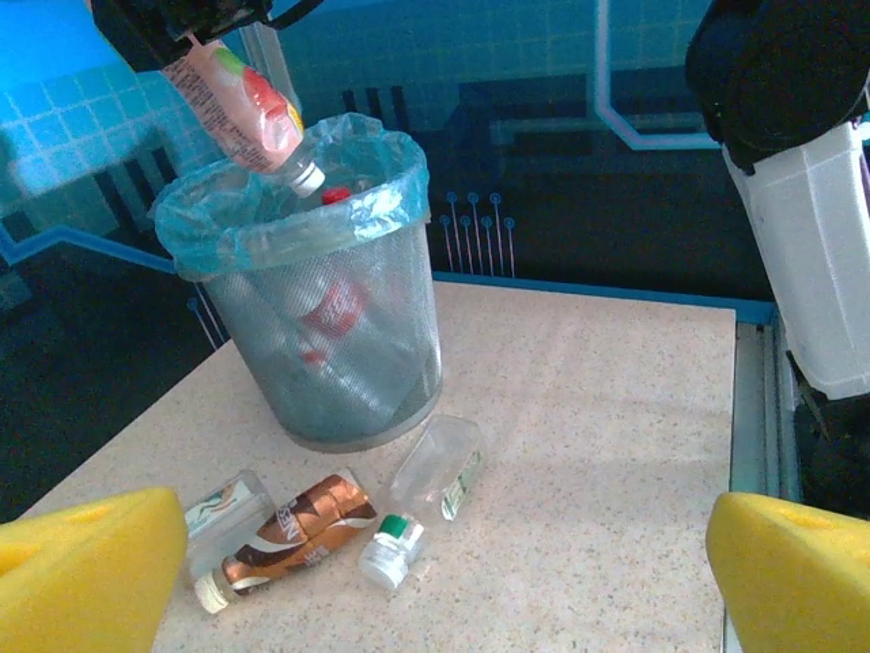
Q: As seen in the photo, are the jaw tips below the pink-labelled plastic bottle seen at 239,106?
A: Yes.
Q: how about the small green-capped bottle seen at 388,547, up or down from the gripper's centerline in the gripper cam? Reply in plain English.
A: In the wrist camera frame, the gripper points at the small green-capped bottle seen at 388,547 by going down.
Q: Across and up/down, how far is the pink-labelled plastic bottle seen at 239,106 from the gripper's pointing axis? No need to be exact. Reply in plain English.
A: In the gripper's frame, pointing the fingers straight at the pink-labelled plastic bottle seen at 239,106 calls for a shift of 0.15 m left and 0.04 m up.
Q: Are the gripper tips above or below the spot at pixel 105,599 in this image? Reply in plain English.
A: In the image, the gripper tips are above the spot at pixel 105,599.
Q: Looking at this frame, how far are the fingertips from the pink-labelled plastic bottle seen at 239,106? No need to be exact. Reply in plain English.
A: Distance from the claw tips to the pink-labelled plastic bottle seen at 239,106 is estimated at 0.38 m.
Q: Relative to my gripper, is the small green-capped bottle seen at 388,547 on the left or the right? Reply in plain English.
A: The small green-capped bottle seen at 388,547 is positioned to the gripper's left.
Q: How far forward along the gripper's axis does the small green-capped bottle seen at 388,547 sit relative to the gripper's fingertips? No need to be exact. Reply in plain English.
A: In the pointing direction, the distance still to close between the jaws and the small green-capped bottle seen at 388,547 is 0.24 m.
